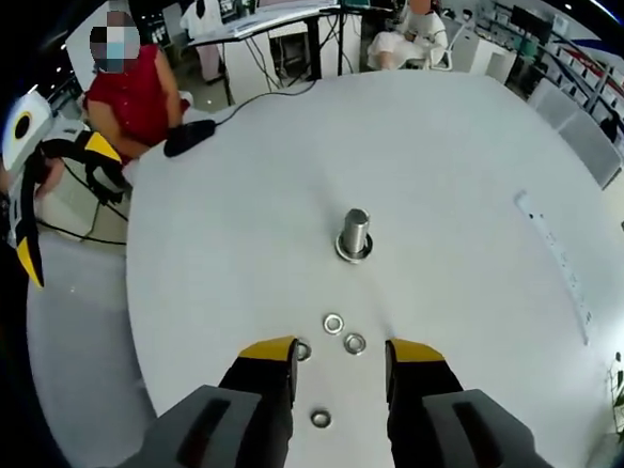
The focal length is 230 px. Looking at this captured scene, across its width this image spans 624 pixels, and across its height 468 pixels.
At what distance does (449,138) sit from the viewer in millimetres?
312

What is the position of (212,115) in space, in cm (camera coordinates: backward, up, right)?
(-40.3, 25.1, -21.6)

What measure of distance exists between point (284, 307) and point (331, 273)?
0.058 meters

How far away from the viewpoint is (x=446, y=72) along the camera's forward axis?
482mm

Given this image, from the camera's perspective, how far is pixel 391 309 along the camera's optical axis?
0.654 feet

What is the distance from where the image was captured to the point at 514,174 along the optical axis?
268 millimetres

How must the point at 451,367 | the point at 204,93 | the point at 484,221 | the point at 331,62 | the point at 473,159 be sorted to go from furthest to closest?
the point at 204,93
the point at 331,62
the point at 473,159
the point at 484,221
the point at 451,367

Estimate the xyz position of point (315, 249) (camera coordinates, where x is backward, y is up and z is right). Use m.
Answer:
(-0.237, -0.016, 0.004)

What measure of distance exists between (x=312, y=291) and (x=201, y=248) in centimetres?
14.4

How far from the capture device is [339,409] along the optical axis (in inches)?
6.26

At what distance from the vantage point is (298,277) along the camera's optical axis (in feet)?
0.736

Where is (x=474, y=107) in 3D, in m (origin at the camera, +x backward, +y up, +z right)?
(-0.373, 0.311, 0.378)

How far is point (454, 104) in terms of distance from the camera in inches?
14.72

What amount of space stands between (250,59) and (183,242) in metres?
1.663

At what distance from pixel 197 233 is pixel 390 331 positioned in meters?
0.249

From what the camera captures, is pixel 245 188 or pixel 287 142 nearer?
pixel 245 188

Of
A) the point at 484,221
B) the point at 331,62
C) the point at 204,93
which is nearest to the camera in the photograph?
the point at 484,221

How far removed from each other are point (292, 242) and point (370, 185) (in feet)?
0.391

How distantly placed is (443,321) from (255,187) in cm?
27.1

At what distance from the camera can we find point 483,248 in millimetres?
216

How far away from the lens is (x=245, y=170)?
0.305 m

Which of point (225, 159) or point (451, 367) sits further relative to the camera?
point (225, 159)
